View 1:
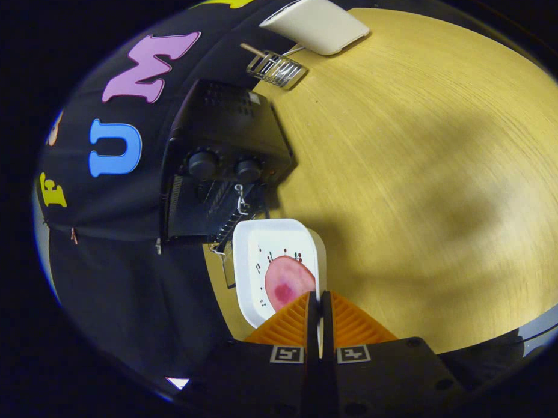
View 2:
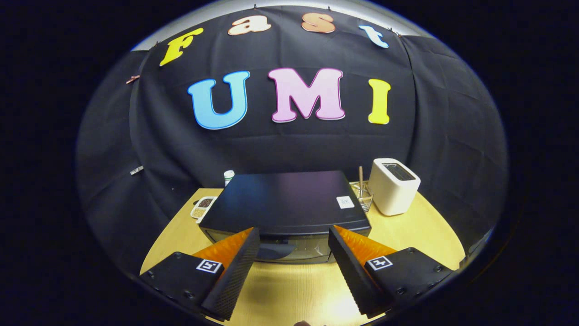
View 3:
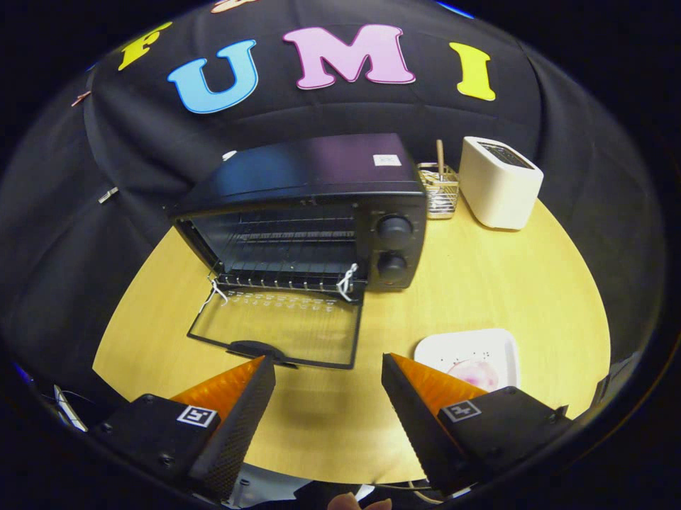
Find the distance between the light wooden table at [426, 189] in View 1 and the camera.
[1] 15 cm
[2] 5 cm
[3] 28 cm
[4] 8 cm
[1] 15 cm
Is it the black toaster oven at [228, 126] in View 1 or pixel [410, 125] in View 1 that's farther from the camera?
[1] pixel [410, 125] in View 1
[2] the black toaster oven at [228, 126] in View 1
[2] the black toaster oven at [228, 126] in View 1
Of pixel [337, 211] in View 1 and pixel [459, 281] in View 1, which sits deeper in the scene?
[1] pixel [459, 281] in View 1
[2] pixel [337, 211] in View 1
[2] pixel [337, 211] in View 1
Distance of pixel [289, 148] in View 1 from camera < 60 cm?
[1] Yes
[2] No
[1] Yes
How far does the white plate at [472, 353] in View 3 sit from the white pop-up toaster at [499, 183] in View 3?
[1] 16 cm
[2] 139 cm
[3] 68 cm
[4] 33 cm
[4] 33 cm
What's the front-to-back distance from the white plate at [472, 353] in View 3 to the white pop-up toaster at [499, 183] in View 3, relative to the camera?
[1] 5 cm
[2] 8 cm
[2] 8 cm
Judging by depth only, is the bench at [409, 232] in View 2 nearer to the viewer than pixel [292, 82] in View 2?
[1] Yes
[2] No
[1] Yes
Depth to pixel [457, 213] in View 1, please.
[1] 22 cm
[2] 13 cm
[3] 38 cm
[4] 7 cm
[2] 13 cm
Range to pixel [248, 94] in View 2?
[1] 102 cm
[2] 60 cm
[2] 60 cm
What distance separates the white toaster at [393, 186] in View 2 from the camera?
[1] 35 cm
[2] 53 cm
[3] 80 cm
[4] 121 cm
[1] 35 cm
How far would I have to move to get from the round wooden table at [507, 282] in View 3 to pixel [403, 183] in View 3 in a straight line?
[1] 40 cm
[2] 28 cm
[2] 28 cm
